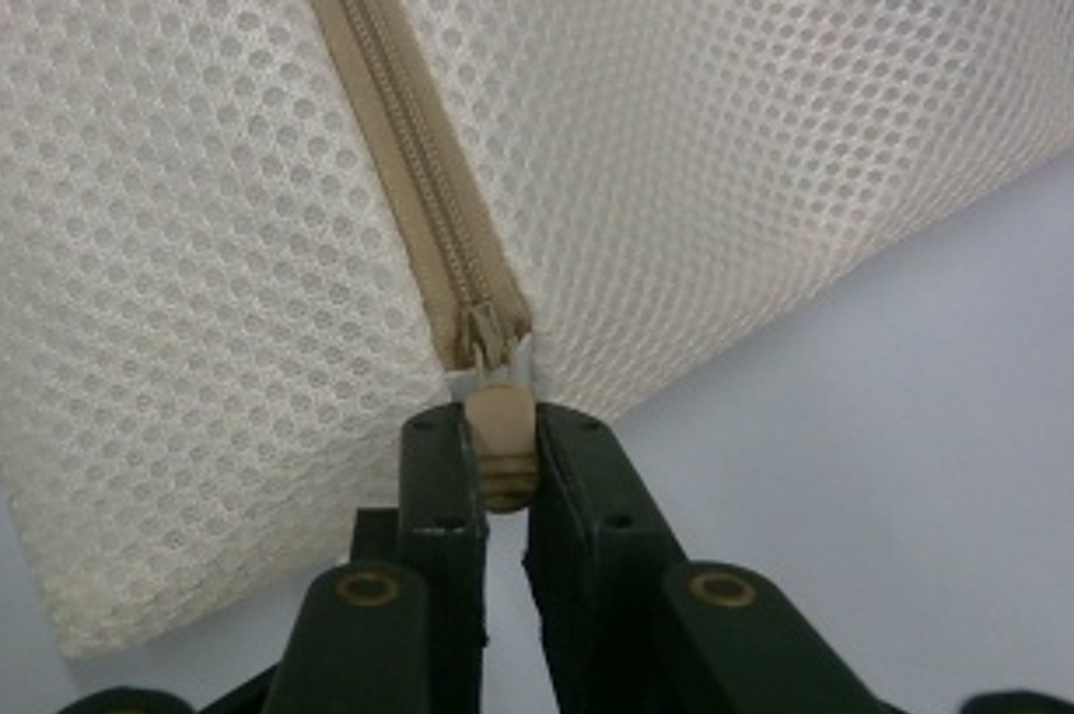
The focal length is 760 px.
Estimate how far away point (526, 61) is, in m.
0.114
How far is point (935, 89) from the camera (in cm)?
15.5
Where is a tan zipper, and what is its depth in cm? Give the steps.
Location: (477, 313)
Opposite edges: (411, 256), (491, 228)
Size in the image = √((491 − 411)² + (256 − 228)²) = 85 px
True size ≈ 1.2 cm
Depth = focal length × true size / size in the image = 760 × 1.2 / 85 = 10.7 cm
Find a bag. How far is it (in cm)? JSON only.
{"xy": [278, 218], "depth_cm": 10.4}
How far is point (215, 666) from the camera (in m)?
0.141
